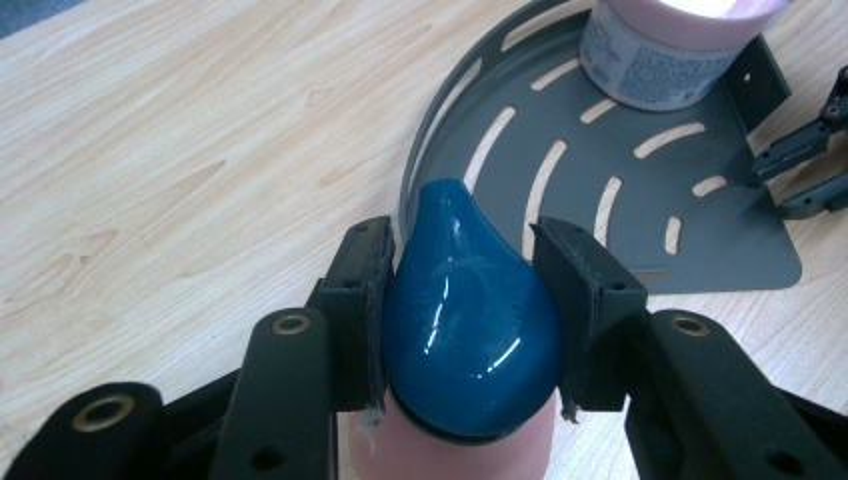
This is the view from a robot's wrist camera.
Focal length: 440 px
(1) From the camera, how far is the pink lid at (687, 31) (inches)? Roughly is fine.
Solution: 9 in
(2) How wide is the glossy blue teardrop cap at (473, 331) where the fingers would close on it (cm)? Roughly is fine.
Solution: 4 cm
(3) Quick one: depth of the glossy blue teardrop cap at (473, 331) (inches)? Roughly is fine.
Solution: 3 in
